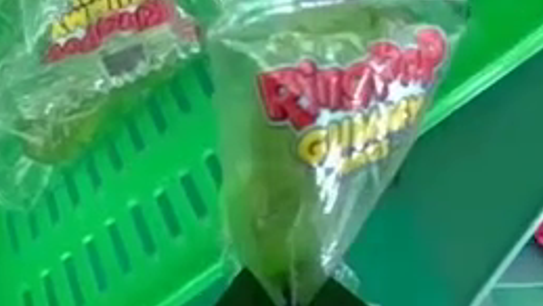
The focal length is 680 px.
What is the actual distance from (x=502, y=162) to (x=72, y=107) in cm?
10.2

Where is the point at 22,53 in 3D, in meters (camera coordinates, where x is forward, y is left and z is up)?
(0.139, 0.052, 0.021)

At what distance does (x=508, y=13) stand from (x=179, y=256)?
0.078 meters

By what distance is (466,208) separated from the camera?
18.0 cm

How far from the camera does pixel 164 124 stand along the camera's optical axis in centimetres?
15.6

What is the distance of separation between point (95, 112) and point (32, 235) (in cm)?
3.5

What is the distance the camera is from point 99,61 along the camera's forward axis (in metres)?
0.145

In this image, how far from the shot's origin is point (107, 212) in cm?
15.4

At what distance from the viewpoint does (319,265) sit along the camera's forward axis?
0.092 meters

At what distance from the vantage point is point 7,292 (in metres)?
0.158

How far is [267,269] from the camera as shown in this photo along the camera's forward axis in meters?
0.093

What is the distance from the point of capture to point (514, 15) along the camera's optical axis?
12.6 cm

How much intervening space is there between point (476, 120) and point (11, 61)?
115 millimetres

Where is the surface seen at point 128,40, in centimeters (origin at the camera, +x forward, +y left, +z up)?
(14.5, 3.1, 2.4)

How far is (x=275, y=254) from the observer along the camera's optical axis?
3.63 inches

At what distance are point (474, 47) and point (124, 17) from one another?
2.72 inches

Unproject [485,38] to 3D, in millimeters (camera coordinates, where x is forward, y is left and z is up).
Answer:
(128, -38, 20)
